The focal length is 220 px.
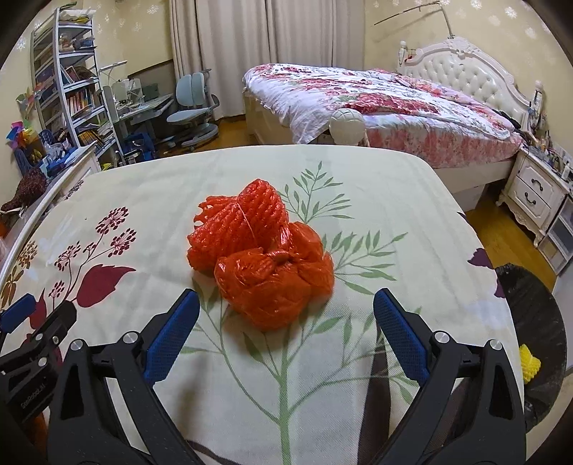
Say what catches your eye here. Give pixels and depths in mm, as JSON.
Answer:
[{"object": "flower-printed cloth tabletop", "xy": [358, 375], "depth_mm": 104}]

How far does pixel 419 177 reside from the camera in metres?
0.257

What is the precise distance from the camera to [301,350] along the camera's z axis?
0.118m

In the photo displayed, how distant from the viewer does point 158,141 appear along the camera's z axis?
2.103 metres

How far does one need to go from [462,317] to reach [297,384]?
131mm

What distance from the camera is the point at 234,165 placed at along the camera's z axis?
28.6cm

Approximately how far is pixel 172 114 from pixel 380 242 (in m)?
2.446

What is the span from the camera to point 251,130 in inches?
79.05

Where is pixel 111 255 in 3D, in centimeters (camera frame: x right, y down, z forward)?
(-18.6, 2.5, 17.8)

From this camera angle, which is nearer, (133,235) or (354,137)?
(133,235)

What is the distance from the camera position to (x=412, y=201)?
0.218m

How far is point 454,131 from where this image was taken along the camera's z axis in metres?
0.610

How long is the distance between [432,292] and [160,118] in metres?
2.854

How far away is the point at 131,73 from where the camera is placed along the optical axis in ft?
5.325

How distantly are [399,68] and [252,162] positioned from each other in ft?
9.815

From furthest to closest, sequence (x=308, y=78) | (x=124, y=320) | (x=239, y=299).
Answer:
1. (x=308, y=78)
2. (x=124, y=320)
3. (x=239, y=299)

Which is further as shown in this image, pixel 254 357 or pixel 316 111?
pixel 316 111

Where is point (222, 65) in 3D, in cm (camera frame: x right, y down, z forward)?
(-74.7, -192.5, 196.0)
